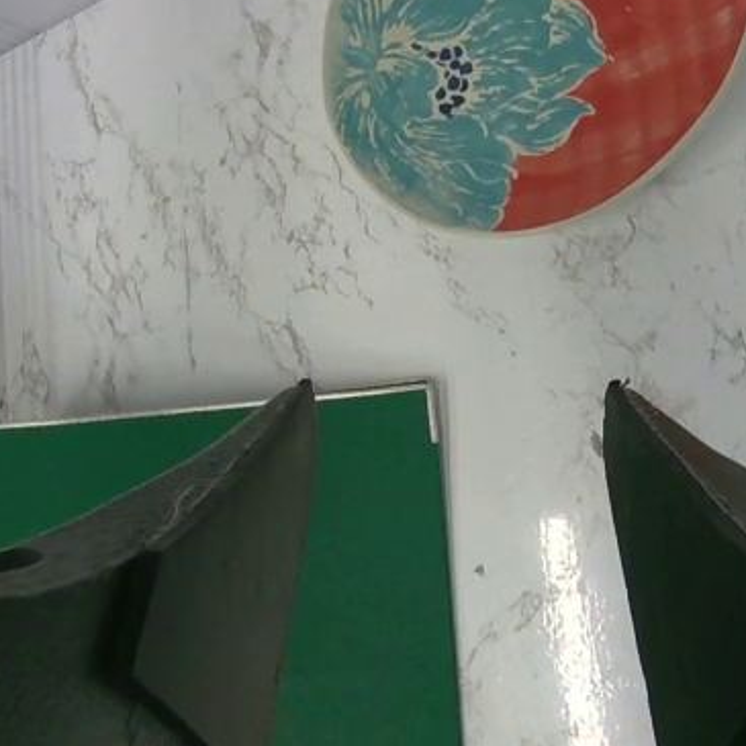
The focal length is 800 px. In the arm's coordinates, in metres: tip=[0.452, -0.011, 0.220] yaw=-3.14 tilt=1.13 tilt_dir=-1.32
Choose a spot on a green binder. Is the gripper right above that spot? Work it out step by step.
Green binder: at (373, 624)
Going straight down, the gripper lands at: (694, 434)
Error right in the image ≈ -0.149 m
Error up in the image ≈ -0.085 m
Image right, in the arm's axes = (cos(yaw), sin(yaw)) = (cos(-3.14), sin(-3.14)) = (-1.000, -0.002)
Image up, in the arm's axes = (-sin(yaw), cos(yaw)) = (0.002, -1.000)
Move = error right × image right + error up × image up = -0.149 × (-1.000, -0.002) + (-0.085) × (0.002, -1.000) = (0.149, 0.085) m
Target = tip + move = (0.452, -0.011) + (0.149, 0.085) = (0.601, 0.074) m
Distance to move = √(0.149² + 0.085²) = 0.172 m
Lined up (within 0.02 m)? 0.172 ≥ 0.02, so no
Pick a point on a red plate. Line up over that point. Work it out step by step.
Red plate: at (534, 9)
Going straight down, the gripper lands at: (694, 434)
Error right in the image ≈ -0.058 m
Error up in the image ≈ 0.197 m
Image right, in the arm's axes = (cos(yaw), sin(yaw)) = (cos(-3.14), sin(-3.14)) = (-1.000, -0.002)
Image up, in the arm's axes = (-sin(yaw), cos(yaw)) = (0.002, -1.000)
Move = error right × image right + error up × image up = -0.058 × (-1.000, -0.002) + 0.197 × (0.002, -1.000) = (0.058, -0.197) m
Target = tip + move = (0.452, -0.011) + (0.058, -0.197) = (0.510, -0.208) m
Distance to move = √(0.058² + (-0.197)²) = 0.205 m
Lined up to begin with (within 0.02 m)? 0.205 ≥ 0.02, so no
